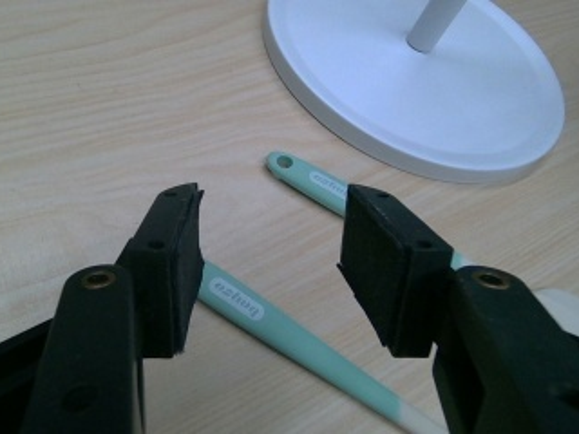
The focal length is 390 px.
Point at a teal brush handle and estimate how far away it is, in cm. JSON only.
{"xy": [227, 295], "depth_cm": 15.4}
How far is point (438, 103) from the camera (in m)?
0.234
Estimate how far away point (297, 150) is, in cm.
20.7
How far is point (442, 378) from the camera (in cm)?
7.5
